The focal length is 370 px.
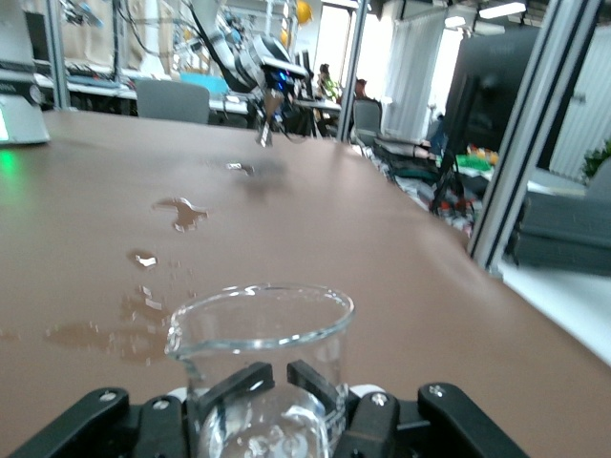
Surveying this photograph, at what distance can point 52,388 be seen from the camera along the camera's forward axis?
29.3 cm

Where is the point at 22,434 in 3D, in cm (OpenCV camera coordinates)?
(-19.9, 14.3, 25.6)

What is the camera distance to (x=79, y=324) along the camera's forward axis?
0.363 m

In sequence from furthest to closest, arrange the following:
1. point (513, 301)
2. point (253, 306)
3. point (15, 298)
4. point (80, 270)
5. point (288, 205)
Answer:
1. point (288, 205)
2. point (513, 301)
3. point (80, 270)
4. point (15, 298)
5. point (253, 306)

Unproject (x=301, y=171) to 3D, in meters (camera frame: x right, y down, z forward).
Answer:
(-0.018, -0.171, 1.069)

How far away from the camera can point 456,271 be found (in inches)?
23.07

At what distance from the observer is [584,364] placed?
414 mm

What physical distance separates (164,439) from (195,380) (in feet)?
0.052

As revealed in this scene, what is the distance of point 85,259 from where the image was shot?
47.6cm

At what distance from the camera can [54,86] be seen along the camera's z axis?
4.877ft

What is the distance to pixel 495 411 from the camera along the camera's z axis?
0.332 m

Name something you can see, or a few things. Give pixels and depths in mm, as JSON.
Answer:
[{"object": "cup", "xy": [260, 344], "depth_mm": 101}]

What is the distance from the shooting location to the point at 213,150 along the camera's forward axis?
1.164 meters

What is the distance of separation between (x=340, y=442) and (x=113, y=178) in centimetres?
82.2

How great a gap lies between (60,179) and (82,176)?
4.1cm

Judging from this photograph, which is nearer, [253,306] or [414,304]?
[253,306]

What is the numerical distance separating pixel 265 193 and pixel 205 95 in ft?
6.078

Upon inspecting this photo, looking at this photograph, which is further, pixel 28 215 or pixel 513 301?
pixel 28 215
